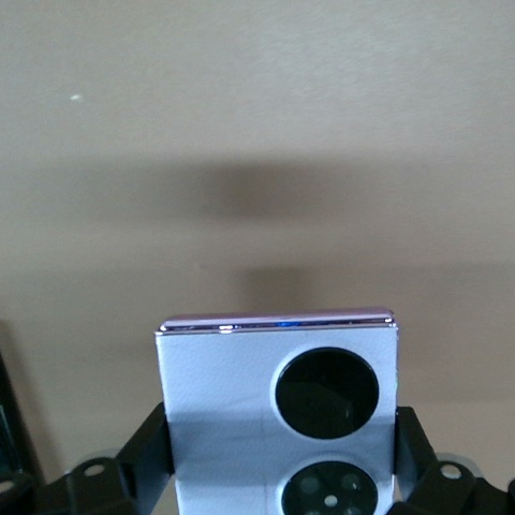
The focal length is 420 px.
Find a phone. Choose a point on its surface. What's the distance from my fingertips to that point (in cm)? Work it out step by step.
Where the fingertips would meet: pixel (286, 419), depth ~ 16.4 cm
Phone: pixel (281, 399), depth ~ 12.6 cm
Ahead = object depth - fingertip depth = 12.6 - 16.4 = -3.8 cm
Right of the fingertips ~ 0.1 cm
Down from the fingertips ~ -2.0 cm
Straight-line distance = sqrt(ahead**2 + right**2 + down**2) = sqrt((-3.8)**2 + 0.1**2 + (-2.0)**2) = 4.3 cm
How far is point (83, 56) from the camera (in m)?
0.189
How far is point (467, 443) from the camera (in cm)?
26.5
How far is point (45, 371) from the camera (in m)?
0.239
